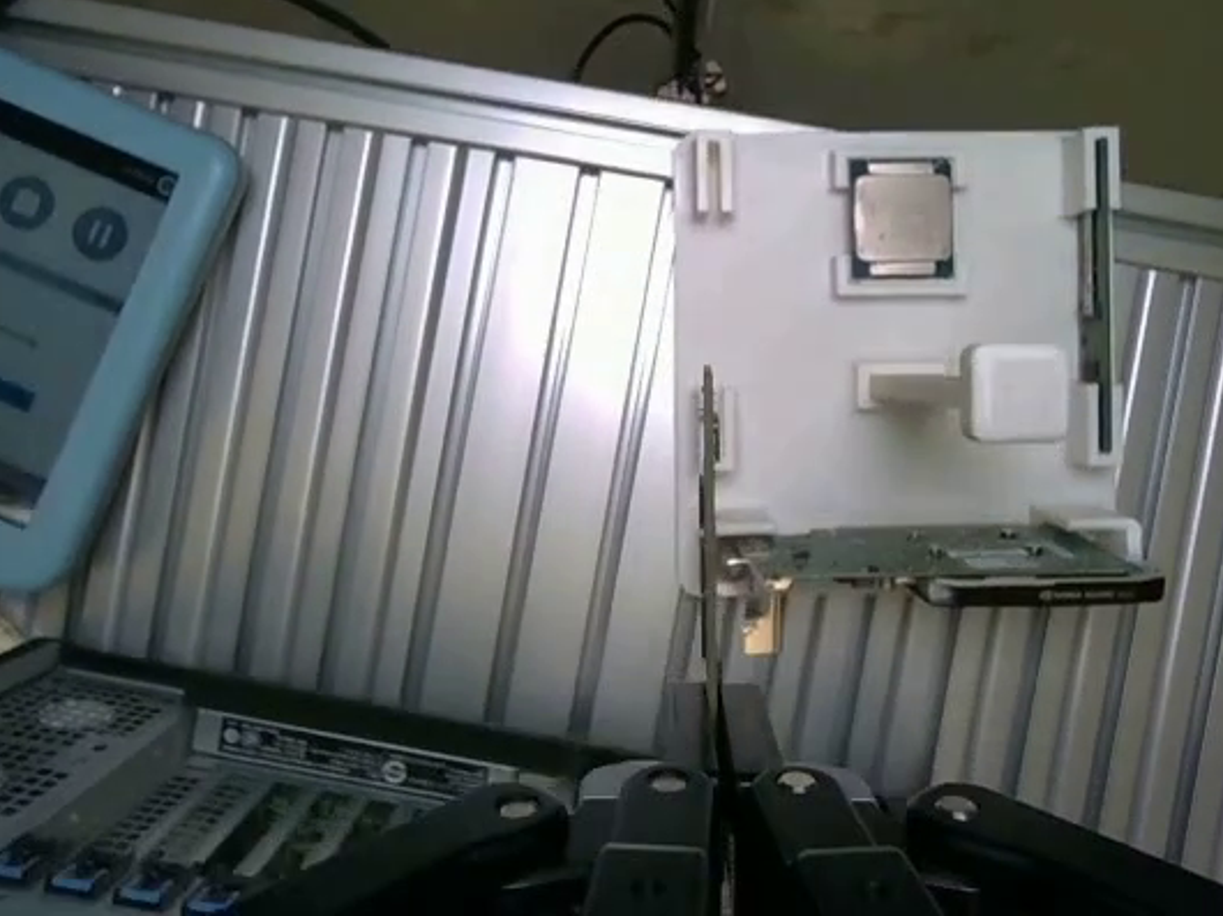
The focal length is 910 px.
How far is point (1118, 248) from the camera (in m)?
0.41
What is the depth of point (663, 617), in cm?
41.4
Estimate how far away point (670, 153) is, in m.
0.42
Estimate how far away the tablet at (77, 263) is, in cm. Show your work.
Actual size: about 20.4 cm
Opposite edges: (77, 81), (77, 559)
Size in the image = 559 - 81 = 478 px
Distance = focal length * actual size / size in the image = 910 * 20.4 / 478 = 38.8 cm
